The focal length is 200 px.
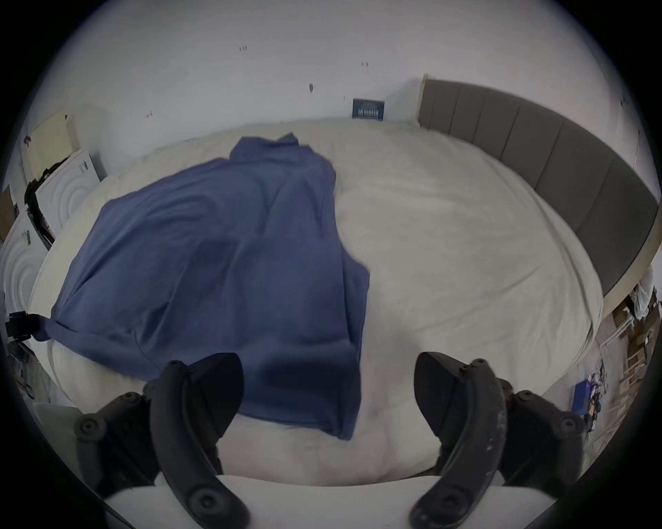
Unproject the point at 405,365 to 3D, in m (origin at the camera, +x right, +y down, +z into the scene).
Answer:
(0.064, 0.086, 0.145)

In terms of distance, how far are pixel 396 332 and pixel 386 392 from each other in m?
0.055

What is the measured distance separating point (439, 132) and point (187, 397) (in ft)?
3.244

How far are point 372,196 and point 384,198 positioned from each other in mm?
19

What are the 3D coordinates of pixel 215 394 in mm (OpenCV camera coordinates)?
(-48, 54, 60)

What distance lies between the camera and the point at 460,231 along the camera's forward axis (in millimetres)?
249

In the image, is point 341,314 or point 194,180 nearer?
point 341,314

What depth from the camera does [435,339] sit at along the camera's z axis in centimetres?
15.8

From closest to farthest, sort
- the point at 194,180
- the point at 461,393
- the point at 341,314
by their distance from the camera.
the point at 461,393 → the point at 341,314 → the point at 194,180

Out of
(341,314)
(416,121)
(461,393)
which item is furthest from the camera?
(416,121)

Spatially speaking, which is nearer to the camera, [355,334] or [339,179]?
[355,334]

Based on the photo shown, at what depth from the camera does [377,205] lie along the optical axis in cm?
27.5

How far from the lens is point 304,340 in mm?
157

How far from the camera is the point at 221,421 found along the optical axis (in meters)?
0.056

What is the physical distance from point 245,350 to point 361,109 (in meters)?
1.170

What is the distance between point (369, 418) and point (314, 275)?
14.3cm

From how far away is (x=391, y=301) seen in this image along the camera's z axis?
0.182m

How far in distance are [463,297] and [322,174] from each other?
279 mm

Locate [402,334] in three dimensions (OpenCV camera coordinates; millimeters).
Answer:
(65, 63, 162)

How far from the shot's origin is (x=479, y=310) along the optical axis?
0.567ft

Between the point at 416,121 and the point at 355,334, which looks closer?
the point at 355,334

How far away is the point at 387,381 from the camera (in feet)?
0.453

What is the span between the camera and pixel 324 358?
0.146 meters
